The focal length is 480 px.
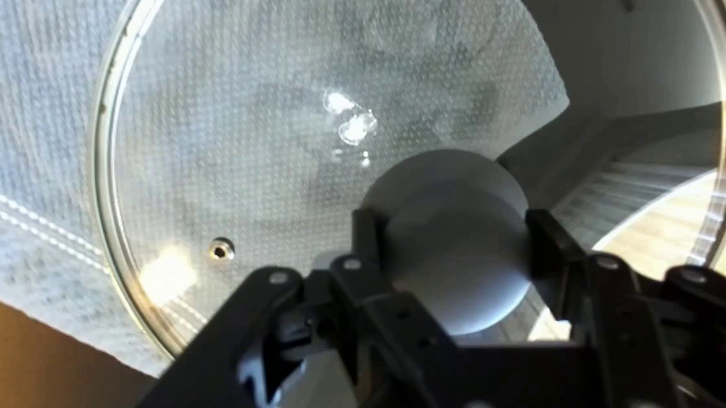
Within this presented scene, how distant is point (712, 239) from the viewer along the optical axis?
0.213 meters

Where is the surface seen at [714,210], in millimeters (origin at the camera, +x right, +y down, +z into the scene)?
(159, 3, 214)

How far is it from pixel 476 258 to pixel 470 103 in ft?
0.470

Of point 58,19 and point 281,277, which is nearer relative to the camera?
point 281,277

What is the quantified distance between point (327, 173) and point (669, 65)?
18.1cm

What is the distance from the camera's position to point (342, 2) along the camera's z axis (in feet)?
0.810

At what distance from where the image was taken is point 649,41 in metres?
0.224

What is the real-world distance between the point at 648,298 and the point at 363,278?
0.224 feet

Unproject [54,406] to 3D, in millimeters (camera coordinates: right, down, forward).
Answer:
(-224, 147, 350)

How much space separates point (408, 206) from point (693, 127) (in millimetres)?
153

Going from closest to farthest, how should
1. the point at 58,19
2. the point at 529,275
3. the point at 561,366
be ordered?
the point at 561,366 < the point at 529,275 < the point at 58,19

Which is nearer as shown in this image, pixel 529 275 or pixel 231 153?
pixel 529 275

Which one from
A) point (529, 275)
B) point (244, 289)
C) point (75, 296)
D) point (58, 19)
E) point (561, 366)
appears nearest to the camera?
point (561, 366)

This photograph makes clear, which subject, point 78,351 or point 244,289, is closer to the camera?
point 244,289

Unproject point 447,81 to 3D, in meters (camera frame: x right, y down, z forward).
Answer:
(0.048, -0.070, 0.267)

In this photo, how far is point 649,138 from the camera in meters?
0.235

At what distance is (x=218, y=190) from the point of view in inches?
10.55

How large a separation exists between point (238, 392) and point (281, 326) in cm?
2.6

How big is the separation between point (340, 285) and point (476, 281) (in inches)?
2.24

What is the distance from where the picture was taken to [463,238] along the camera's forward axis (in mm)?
154

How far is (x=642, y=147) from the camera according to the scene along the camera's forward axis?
0.238 meters

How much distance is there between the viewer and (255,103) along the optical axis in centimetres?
25.9

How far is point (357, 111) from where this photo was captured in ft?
0.893
